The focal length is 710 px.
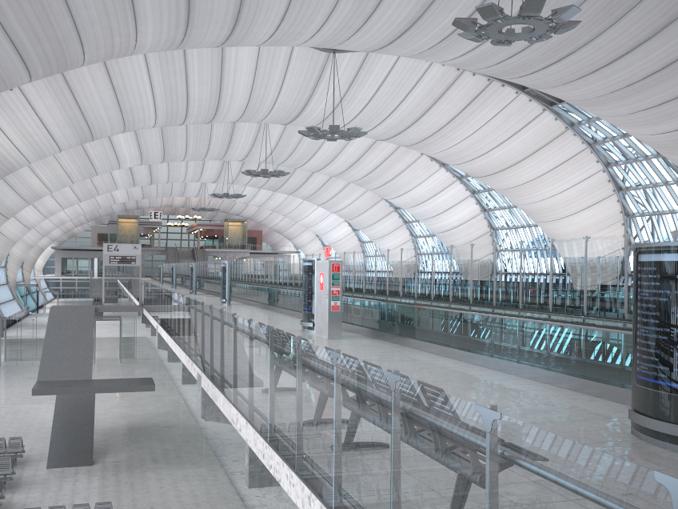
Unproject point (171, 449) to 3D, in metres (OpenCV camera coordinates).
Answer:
(-6.08, 7.06, 25.44)

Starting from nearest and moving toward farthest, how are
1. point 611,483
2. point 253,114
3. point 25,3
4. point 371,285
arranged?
1. point 611,483
2. point 371,285
3. point 25,3
4. point 253,114

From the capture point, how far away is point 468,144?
5041cm

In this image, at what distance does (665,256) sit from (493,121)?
4293cm

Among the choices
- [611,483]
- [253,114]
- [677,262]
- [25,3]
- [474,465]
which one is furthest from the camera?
[253,114]

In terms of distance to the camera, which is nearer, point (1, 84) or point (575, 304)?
point (575, 304)

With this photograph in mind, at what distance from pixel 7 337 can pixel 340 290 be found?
3718 cm

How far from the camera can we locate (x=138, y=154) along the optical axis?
200 feet

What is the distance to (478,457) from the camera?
282cm

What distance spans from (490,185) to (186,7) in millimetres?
34692

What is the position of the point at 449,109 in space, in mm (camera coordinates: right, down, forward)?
(7271, -9529, 47027)

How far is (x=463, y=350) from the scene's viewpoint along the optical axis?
41.5 feet

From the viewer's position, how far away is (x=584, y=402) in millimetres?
8713

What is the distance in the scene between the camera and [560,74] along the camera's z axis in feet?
113

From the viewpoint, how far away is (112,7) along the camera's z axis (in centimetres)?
2489

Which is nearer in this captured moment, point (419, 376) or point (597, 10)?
point (419, 376)

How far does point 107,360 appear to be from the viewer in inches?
1951

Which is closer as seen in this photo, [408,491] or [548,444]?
[548,444]

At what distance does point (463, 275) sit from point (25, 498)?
45.3 ft

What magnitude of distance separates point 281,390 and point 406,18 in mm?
26437

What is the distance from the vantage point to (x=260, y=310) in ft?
90.1

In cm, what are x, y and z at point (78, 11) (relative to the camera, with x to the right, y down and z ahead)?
(-894, -833, 2439)

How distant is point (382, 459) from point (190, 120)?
4559cm
